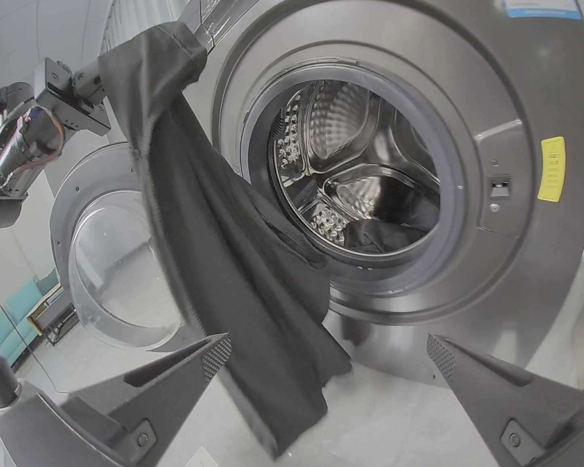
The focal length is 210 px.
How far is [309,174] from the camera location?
628mm

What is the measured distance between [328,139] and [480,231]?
47.0 centimetres

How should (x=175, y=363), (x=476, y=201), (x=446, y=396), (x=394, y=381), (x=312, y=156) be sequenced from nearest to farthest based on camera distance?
1. (x=175, y=363)
2. (x=476, y=201)
3. (x=446, y=396)
4. (x=394, y=381)
5. (x=312, y=156)

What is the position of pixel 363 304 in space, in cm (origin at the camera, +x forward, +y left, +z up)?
(35.0, -12.4, -12.8)

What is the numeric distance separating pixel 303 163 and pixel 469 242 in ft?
1.690

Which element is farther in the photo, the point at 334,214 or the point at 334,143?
the point at 334,214

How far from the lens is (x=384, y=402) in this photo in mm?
381

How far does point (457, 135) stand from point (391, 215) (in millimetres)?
454

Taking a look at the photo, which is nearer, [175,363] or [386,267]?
[175,363]

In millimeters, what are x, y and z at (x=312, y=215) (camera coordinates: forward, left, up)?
(621, -60, 53)

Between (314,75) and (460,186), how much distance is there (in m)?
0.186

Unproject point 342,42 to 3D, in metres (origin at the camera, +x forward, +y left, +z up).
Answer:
(0.157, -0.042, 0.186)

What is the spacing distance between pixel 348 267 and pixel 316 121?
404 mm

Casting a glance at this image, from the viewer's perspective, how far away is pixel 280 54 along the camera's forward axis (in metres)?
0.201

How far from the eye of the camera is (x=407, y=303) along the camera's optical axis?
0.281 meters

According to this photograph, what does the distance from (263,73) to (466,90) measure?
23.0 centimetres

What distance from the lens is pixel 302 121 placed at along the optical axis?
538 mm

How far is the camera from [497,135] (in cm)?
11.3

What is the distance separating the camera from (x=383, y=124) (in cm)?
41.9

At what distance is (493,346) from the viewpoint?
0.206 meters

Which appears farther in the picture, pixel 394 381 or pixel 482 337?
pixel 394 381

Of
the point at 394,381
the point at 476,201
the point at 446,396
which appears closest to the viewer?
the point at 476,201

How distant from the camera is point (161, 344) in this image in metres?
0.349
